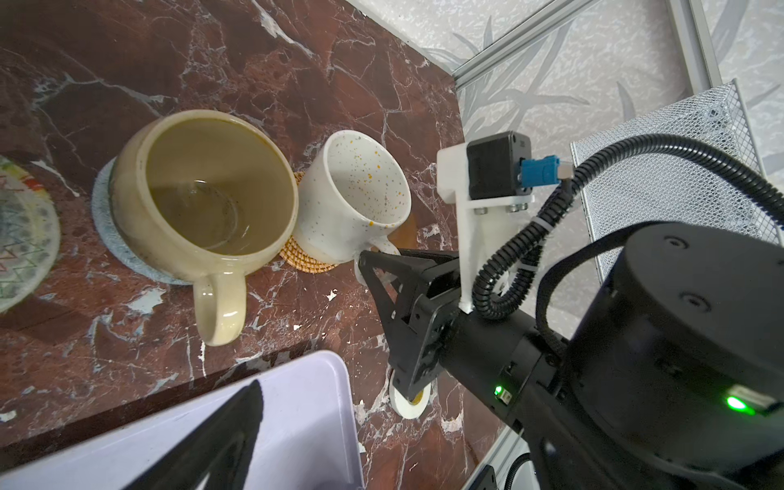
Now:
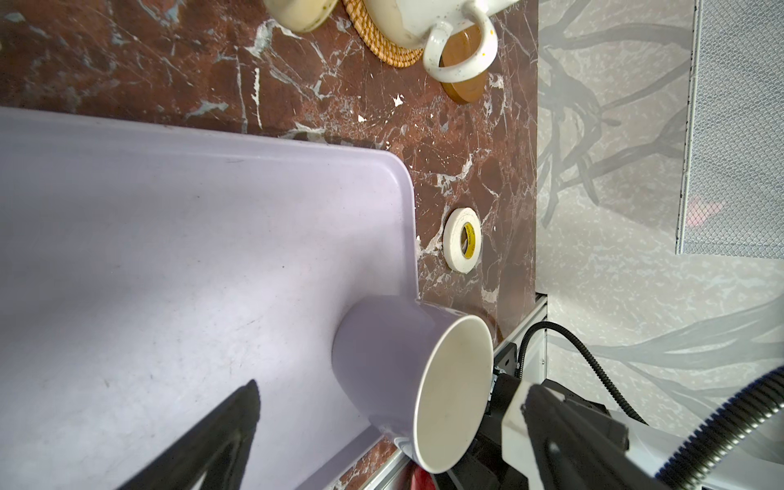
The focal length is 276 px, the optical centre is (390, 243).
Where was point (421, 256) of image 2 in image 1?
[366, 418]
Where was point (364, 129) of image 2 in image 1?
[299, 334]
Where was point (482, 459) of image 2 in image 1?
out of view
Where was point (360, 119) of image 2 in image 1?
[296, 327]
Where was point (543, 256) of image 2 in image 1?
hidden
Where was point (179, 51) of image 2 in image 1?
[142, 353]
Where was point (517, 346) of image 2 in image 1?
[497, 470]
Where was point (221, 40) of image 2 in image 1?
[175, 329]
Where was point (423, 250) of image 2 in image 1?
[368, 411]
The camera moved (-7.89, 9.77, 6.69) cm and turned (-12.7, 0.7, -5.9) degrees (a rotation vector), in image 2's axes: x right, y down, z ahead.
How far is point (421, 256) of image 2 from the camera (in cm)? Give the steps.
Same point in image 1: (366, 418)
Lens distortion: small, but non-square pixels can throw off triangulation
Depth by eye ≈ 28.4 cm
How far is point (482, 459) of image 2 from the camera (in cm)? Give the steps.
Same point in image 1: out of view, so can't triangulate
Depth by eye ≈ 18.1 cm
